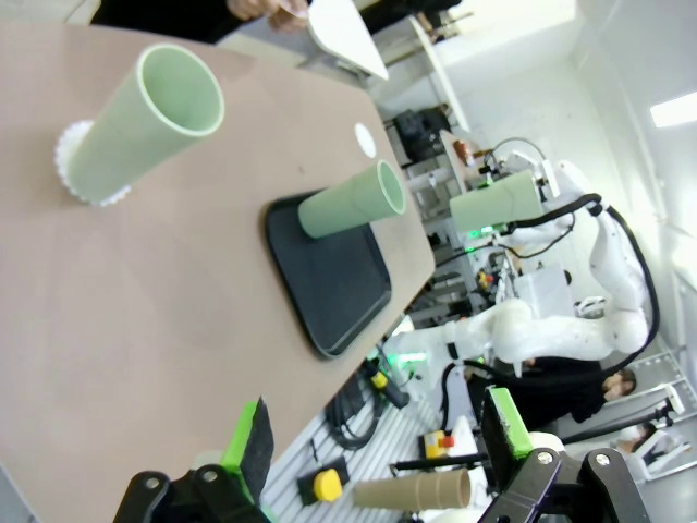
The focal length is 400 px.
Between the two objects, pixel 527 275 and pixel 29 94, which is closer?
pixel 29 94

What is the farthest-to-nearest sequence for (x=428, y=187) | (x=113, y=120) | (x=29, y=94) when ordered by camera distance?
(x=428, y=187), (x=29, y=94), (x=113, y=120)

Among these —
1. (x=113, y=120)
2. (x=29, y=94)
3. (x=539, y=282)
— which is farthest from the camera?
(x=539, y=282)

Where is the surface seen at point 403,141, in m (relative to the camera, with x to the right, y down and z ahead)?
(0.445, -1.009, 3.051)

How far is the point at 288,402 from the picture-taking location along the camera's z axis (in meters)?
0.50

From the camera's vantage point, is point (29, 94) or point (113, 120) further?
point (29, 94)

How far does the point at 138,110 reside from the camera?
241 mm

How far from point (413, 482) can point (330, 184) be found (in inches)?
24.70

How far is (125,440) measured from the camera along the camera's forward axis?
0.30m

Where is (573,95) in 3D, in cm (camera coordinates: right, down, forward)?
(277.9, -211.8, 402.0)

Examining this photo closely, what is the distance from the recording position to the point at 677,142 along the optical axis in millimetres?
2450

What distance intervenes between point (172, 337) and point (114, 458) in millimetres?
142

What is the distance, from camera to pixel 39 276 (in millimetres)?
272

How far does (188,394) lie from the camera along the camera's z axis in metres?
0.38

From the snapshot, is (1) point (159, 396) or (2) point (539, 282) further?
(2) point (539, 282)

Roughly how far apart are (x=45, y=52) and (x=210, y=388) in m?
0.43

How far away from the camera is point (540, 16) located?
298.4 centimetres

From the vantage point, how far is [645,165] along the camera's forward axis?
10.586ft

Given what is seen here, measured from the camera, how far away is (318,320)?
2.012 ft

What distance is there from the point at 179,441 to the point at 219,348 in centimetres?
12.1

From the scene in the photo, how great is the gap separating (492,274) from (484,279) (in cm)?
18.2

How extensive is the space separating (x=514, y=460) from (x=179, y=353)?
36.7cm

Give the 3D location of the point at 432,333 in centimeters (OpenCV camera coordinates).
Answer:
(24.2, 19.0, 110.2)
